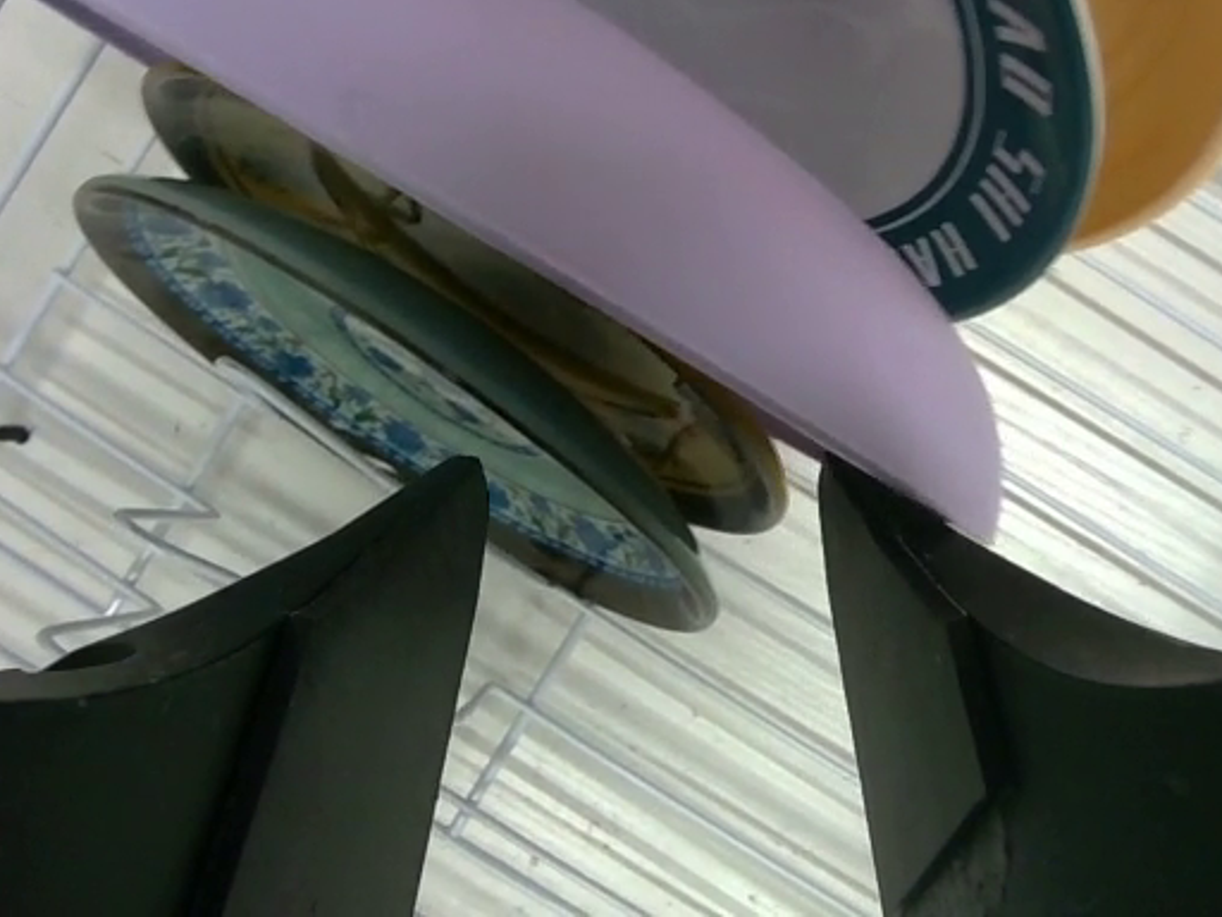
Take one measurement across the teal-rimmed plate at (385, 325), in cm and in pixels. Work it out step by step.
Real size ~ 12.3 cm
Edges: (98, 179), (705, 576)
Apparent size = sqrt((705 - 98)**2 + (576 - 179)**2) = 725 px
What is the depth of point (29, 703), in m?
0.048
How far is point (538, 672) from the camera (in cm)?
27.4
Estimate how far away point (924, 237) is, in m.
0.196
